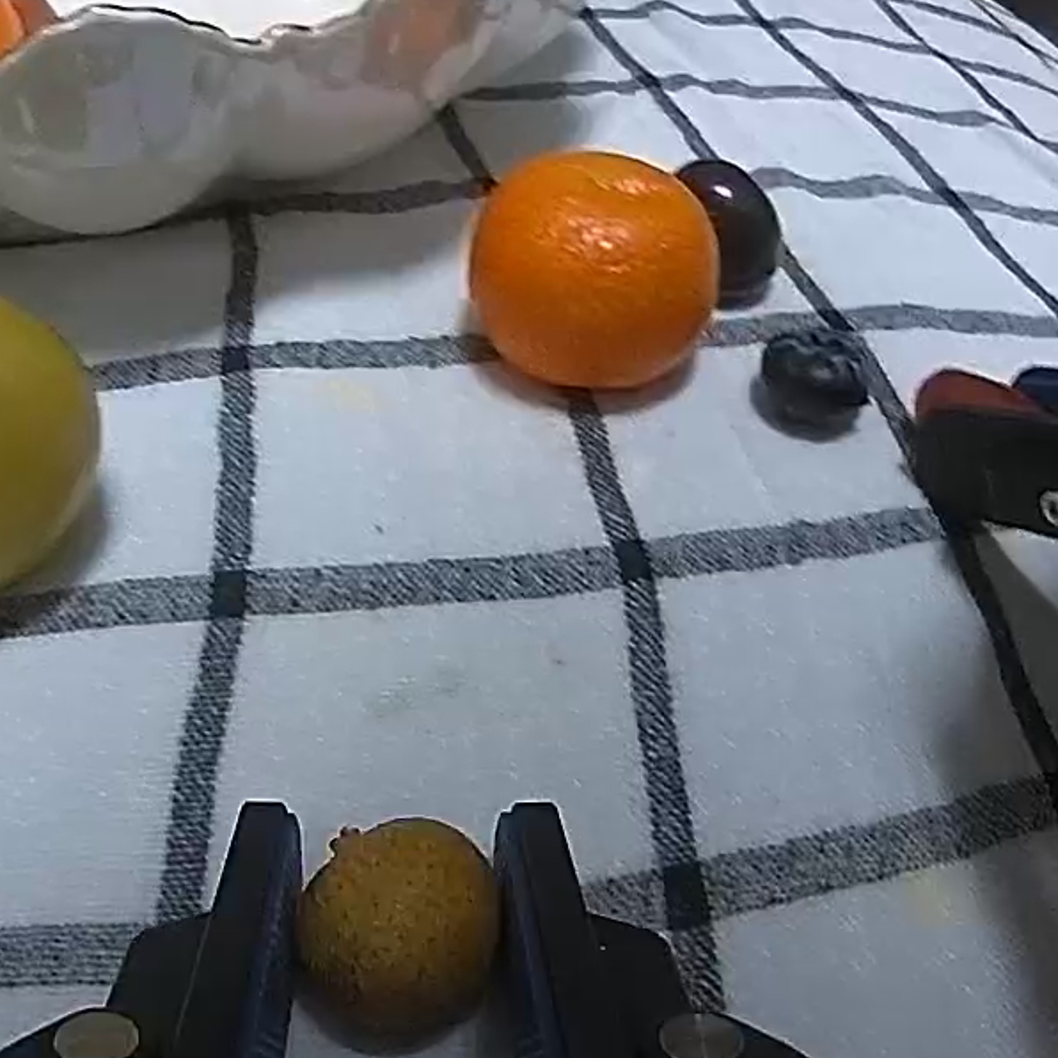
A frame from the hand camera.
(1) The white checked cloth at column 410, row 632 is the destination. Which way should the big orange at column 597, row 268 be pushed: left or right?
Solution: Left.
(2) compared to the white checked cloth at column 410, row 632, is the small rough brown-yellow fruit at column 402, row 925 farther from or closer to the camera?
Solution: Closer.
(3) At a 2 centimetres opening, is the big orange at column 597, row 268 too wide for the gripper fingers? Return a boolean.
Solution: True
